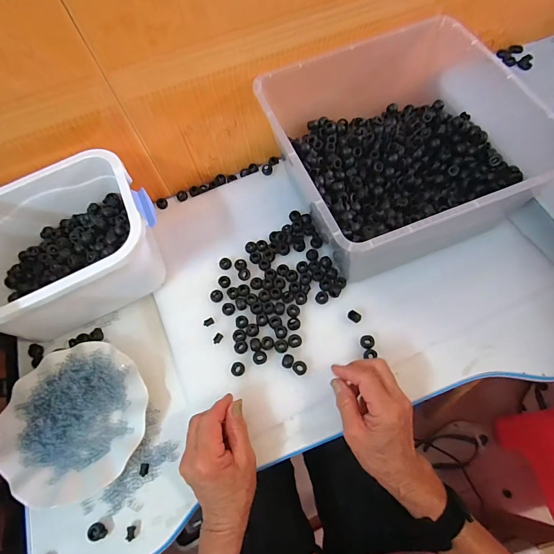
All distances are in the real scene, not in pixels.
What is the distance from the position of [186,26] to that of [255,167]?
8.62 inches

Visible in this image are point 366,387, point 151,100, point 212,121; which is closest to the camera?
point 366,387

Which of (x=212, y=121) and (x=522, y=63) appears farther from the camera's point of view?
(x=522, y=63)

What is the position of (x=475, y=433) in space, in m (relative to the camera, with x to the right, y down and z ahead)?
(0.558, 0.442, 0.935)

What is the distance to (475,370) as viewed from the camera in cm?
42.8

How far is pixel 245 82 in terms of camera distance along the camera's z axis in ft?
1.598

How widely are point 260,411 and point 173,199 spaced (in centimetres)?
37.7

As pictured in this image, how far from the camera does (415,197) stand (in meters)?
0.490

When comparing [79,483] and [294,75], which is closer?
[79,483]

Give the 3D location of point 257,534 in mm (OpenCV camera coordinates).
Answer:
(-28, 375, 483)

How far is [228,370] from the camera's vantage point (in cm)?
44.2

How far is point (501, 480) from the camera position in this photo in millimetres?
892

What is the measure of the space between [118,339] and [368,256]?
369 mm

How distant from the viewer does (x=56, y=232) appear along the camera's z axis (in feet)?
1.697

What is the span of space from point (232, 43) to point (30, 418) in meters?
0.522

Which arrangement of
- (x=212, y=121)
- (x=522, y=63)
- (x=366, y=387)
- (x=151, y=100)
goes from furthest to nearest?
(x=522, y=63) > (x=212, y=121) > (x=151, y=100) > (x=366, y=387)

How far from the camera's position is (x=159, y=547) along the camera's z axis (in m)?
0.373

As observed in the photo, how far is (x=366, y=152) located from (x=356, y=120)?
7.0 centimetres

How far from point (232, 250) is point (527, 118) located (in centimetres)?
41.5

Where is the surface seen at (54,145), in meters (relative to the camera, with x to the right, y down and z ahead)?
(-0.289, -0.169, 0.473)

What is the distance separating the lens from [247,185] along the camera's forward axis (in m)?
0.582

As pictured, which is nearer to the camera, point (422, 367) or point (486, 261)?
point (422, 367)

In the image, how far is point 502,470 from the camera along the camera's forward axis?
90.3 cm
